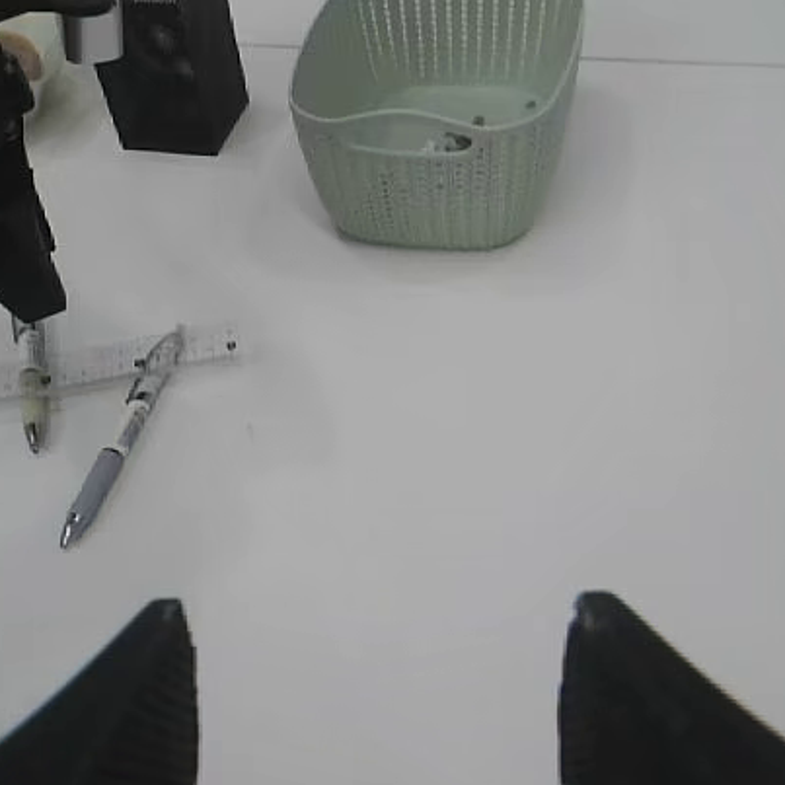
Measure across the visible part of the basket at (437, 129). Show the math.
Real span ≈ 14.8 cm
Edge pixels: (293, 121), (565, 121)
Span in the image = 565 - 293 = 272 px
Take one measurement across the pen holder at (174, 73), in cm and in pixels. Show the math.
Real span ≈ 10.0 cm
Edge pixels: (98, 74), (244, 74)
Span in the image = 244 - 98 = 146 px
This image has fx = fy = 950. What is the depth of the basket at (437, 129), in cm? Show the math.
Distance = focal length · real span / span in the image = 950 · 14.8 / 272 = 51.7 cm
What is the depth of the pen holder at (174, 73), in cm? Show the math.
Distance = focal length · real span / span in the image = 950 · 10.0 / 146 = 65.1 cm
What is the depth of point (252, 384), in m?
0.52
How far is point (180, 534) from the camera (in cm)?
45.5
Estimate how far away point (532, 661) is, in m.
0.40
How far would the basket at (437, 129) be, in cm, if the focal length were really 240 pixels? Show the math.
Distance = focal length · real span / span in the image = 240 · 14.8 / 272 = 13.1 cm
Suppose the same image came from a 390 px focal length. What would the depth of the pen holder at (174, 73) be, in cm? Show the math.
Distance = focal length · real span / span in the image = 390 · 10.0 / 146 = 26.7 cm
